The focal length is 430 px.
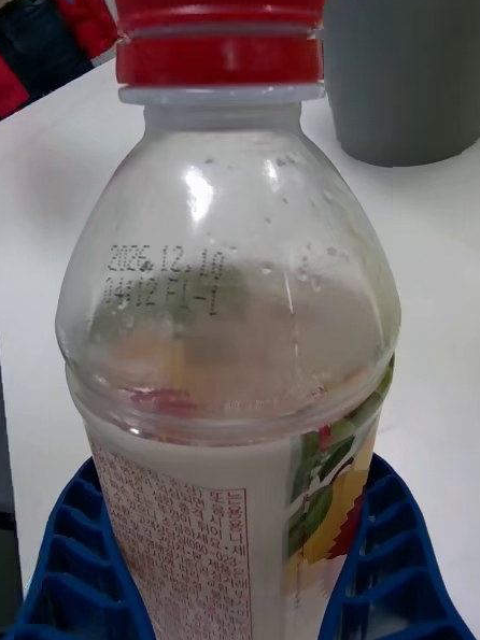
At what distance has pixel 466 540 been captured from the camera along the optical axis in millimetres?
239

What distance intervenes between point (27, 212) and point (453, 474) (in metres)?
0.570

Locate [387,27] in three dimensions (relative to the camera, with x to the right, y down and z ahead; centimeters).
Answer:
(10.5, -20.7, 29.6)

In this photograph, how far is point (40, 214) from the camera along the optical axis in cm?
55.2

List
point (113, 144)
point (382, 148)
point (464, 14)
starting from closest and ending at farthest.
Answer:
point (464, 14) → point (382, 148) → point (113, 144)

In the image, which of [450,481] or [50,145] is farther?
[50,145]

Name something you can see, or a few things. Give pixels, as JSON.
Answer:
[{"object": "plastic bottle", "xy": [233, 336]}]

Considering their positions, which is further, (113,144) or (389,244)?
(113,144)

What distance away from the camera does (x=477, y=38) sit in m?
0.302

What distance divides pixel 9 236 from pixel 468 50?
1.736 feet

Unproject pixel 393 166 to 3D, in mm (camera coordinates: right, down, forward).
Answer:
(147, -148, 405)

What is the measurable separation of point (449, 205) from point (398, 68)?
122 millimetres

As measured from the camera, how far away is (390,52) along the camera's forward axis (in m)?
0.311

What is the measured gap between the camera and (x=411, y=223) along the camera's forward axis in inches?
14.64

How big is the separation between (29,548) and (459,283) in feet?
1.232

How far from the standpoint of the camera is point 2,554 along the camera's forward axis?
439mm

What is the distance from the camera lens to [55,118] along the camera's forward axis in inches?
28.21

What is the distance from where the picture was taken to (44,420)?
14.18 inches
